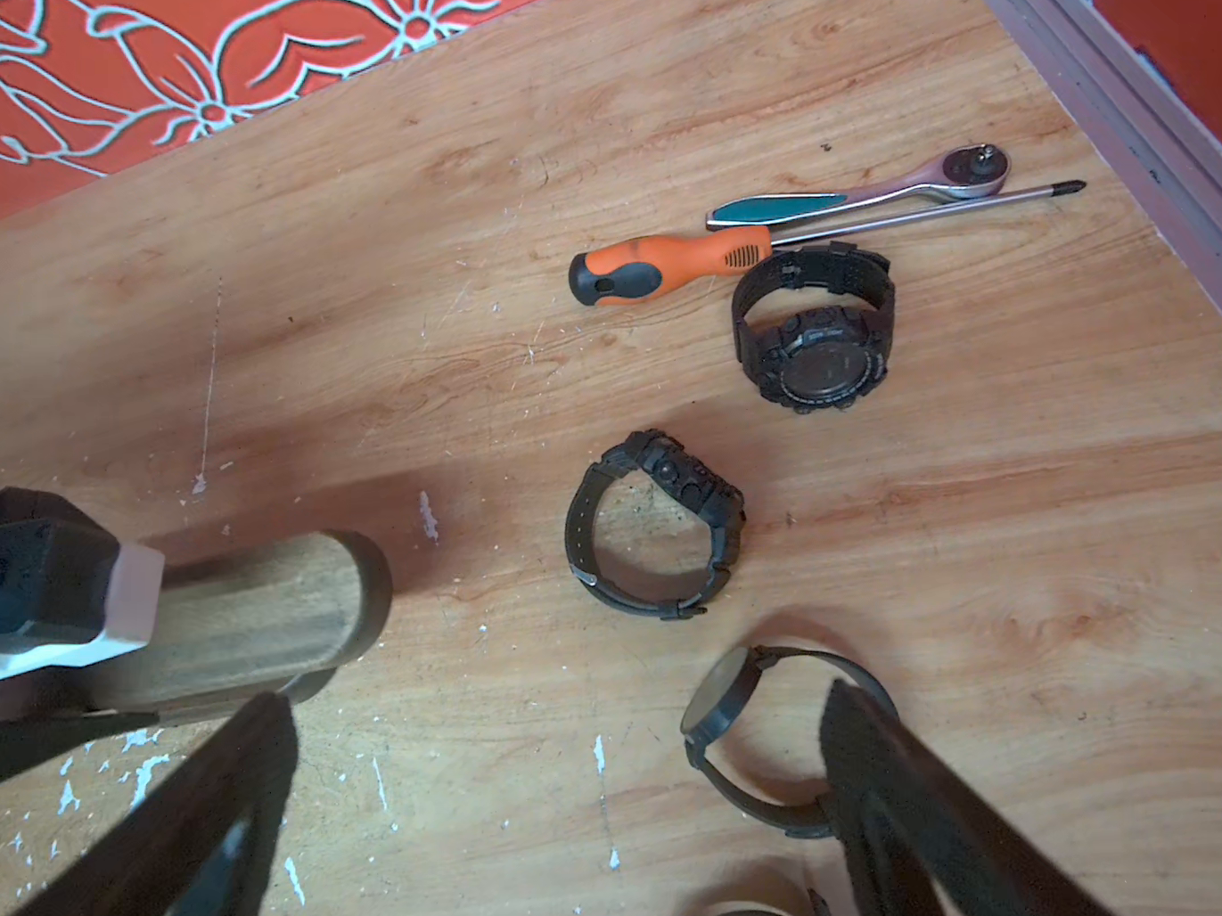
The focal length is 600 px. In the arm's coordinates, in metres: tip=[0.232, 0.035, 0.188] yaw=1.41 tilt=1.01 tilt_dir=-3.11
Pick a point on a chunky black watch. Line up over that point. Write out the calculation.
Chunky black watch: at (647, 452)
Going straight down, the gripper lands at: (686, 739)
Offset right in the picture ≈ -0.004 m
Offset up in the picture ≈ 0.100 m
Picture right, in the arm's axes = (cos(yaw), sin(yaw)) = (cos(1.41), sin(1.41)) = (0.160, 0.987)
Picture up, in the arm's axes = (-sin(yaw), cos(yaw)) = (-0.987, 0.160)
Move = offset right × picture right + offset up × picture up = -0.004 × (0.160, 0.987) + 0.100 × (-0.987, 0.160) = (-0.099, 0.012) m
Goal = tip + move = (0.232, 0.035) + (-0.099, 0.012) = (0.133, 0.047) m
Length of the move = √((-0.099)² + 0.012²) = 0.100 m
Lined up before moving (within 0.02 m)? 0.100 ≥ 0.02, so no
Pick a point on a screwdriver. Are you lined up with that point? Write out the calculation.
Screwdriver: at (635, 270)
Going straight down, the gripper lands at: (686, 739)
Offset right in the picture ≈ -0.007 m
Offset up in the picture ≈ 0.208 m
Picture right, in the arm's axes = (cos(yaw), sin(yaw)) = (cos(1.41), sin(1.41)) = (0.160, 0.987)
Picture up, in the arm's axes = (-sin(yaw), cos(yaw)) = (-0.987, 0.160)
Move = offset right × picture right + offset up × picture up = -0.007 × (0.160, 0.987) + 0.208 × (-0.987, 0.160) = (-0.206, 0.026) m
Goal = tip + move = (0.232, 0.035) + (-0.206, 0.026) = (0.026, 0.061) m
Length of the move = √((-0.206)² + 0.026²) = 0.208 m
Lined up (within 0.02 m)? 0.208 ≥ 0.02, so no
